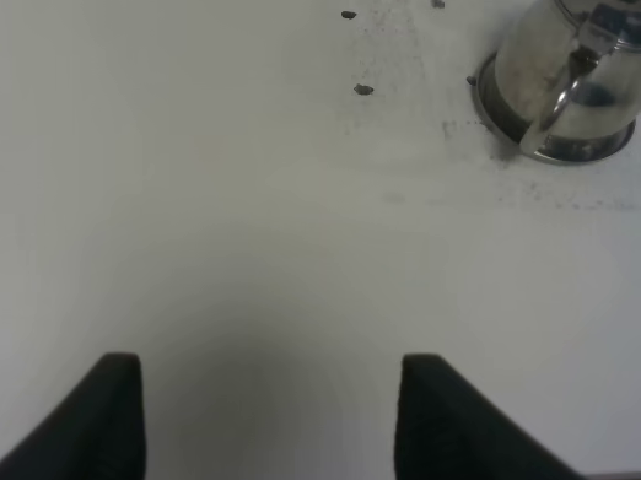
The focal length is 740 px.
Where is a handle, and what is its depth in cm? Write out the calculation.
Location: (598, 33)
Opposite edges: (541, 146), (612, 9)
Size in the image = √((612 − 541)² + (146 − 9)²) = 154 px
True size ≈ 7.7 cm
Distance = focal length × true size / size in the image = 740 × 7.7 / 154 = 37.0 cm
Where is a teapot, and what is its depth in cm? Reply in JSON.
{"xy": [560, 84], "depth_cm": 37.9}
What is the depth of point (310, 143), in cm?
42.0
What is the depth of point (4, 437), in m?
0.320
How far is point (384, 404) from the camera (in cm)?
34.3
